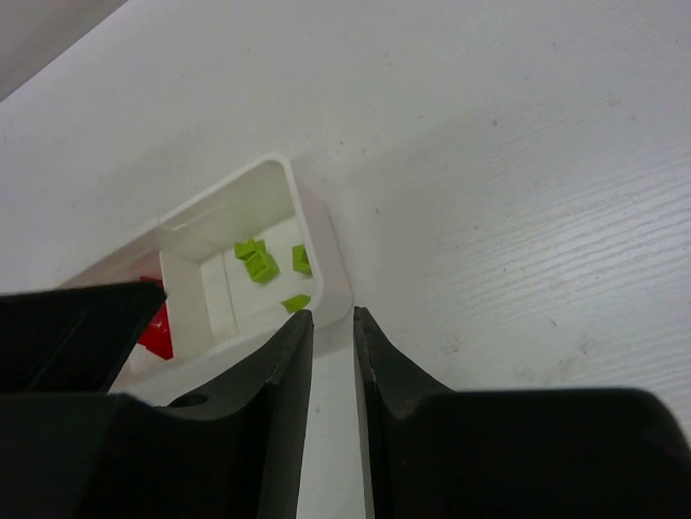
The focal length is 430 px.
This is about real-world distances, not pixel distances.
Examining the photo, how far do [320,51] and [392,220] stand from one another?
153 mm

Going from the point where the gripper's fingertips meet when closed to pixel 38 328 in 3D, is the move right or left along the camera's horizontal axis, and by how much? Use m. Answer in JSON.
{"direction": "left", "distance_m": 0.114}

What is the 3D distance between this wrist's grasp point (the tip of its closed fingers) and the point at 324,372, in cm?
12.9

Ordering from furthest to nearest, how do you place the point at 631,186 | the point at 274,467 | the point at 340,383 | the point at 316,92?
the point at 316,92 > the point at 340,383 > the point at 631,186 > the point at 274,467

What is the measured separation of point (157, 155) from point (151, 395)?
20.8cm

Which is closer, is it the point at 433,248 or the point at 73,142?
the point at 433,248

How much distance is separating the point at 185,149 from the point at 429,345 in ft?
0.877

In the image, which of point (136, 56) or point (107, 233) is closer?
point (107, 233)

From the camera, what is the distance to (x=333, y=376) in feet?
0.870

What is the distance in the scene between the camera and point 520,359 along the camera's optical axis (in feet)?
0.724

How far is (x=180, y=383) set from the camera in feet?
0.991

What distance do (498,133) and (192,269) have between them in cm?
22.9

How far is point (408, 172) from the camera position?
270mm

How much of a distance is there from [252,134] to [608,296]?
268mm

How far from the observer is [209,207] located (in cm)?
27.0

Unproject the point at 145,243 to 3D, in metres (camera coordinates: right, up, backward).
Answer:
(-0.136, 0.013, -0.285)

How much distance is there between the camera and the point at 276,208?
28.8 centimetres

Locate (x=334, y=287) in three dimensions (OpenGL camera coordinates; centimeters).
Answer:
(-0.7, -1.3, -23.2)

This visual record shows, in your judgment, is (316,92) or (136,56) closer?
(316,92)

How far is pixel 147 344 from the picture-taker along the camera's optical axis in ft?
1.002

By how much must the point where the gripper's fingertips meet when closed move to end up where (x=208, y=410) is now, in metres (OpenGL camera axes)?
(-0.016, -0.004, 0.084)

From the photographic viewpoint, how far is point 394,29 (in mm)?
297

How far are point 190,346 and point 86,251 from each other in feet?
0.643

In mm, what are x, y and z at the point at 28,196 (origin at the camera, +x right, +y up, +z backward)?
(-353, 73, -467)

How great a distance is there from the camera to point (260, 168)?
24.8 centimetres

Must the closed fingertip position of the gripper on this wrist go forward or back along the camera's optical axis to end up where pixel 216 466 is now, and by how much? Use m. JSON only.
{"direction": "back", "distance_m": 0.096}

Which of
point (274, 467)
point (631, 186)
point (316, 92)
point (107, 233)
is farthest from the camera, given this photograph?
point (107, 233)
